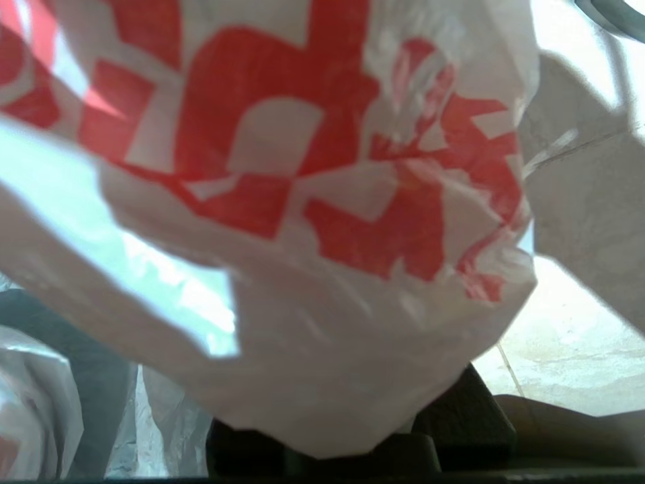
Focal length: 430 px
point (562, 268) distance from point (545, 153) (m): 0.112
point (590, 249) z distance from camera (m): 0.367
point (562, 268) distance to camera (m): 0.380
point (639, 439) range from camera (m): 0.502
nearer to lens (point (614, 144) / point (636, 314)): point (614, 144)
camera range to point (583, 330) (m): 0.418
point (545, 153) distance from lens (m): 0.324
